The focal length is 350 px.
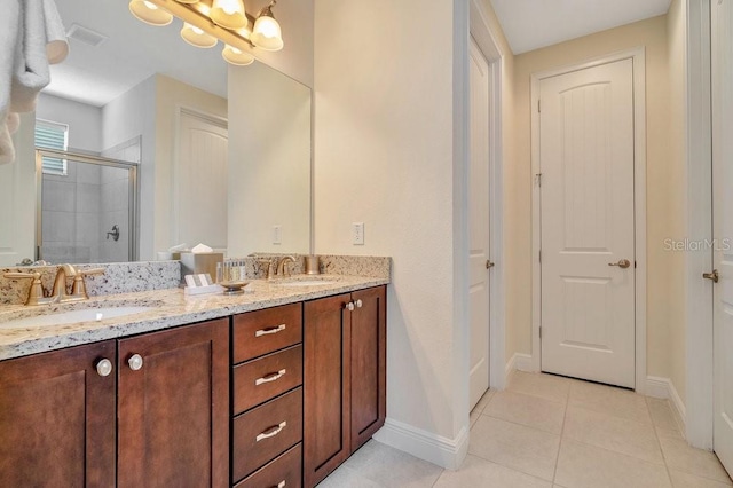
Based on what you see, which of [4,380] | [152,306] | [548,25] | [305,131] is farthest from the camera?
[548,25]

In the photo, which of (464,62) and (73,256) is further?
(464,62)

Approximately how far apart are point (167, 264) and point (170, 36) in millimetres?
977

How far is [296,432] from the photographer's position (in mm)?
1285

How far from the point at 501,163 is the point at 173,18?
6.80 feet

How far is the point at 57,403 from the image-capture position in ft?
2.44

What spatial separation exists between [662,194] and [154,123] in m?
3.05

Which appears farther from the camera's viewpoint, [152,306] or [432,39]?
[432,39]

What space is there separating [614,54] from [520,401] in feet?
8.43

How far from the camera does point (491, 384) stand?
2516 millimetres

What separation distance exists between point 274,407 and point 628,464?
5.56 feet

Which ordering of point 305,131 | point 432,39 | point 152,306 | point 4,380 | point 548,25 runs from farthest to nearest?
point 548,25 > point 305,131 > point 432,39 > point 152,306 > point 4,380

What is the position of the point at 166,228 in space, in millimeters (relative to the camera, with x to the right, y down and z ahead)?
(-854, -66, 1483)

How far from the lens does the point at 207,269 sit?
5.00ft

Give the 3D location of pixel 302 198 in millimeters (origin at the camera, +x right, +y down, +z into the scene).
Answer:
(-388, -276, 2119)

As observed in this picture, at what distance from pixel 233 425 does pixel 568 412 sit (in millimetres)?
2038

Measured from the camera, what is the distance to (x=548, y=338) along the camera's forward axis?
109 inches

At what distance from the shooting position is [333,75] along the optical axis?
2.07 m

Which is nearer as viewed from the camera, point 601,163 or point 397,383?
point 397,383

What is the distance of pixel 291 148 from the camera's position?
6.92 feet

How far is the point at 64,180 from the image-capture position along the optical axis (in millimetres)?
1233

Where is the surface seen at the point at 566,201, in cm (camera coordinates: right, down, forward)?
(154, -33, 268)

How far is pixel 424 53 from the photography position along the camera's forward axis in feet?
5.68
